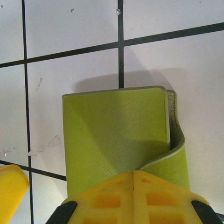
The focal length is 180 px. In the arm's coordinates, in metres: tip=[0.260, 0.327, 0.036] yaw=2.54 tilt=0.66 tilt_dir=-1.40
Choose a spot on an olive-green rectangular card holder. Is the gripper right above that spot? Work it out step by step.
Olive-green rectangular card holder: at (115, 128)
Spot straight below the gripper: (151, 168)
Error right in the image ≈ -0.015 m
Error up in the image ≈ 0.026 m
Image right, in the arm's axes = (cos(yaw), sin(yaw)) = (cos(2.54), sin(2.54)) = (-0.824, 0.566)
Image up, in the arm's axes = (-sin(yaw), cos(yaw)) = (-0.566, -0.824)
Move = error right × image right + error up × image up = -0.015 × (-0.824, 0.566) + 0.026 × (-0.566, -0.824) = (-0.002, -0.030) m
Goal = tip + move = (0.260, 0.327) + (-0.002, -0.030) = (0.258, 0.297) m
Length of the move = √((-0.002)² + (-0.030)²) = 0.030 m
Lined up (within 0.02 m)? 0.030 ≥ 0.02, so no
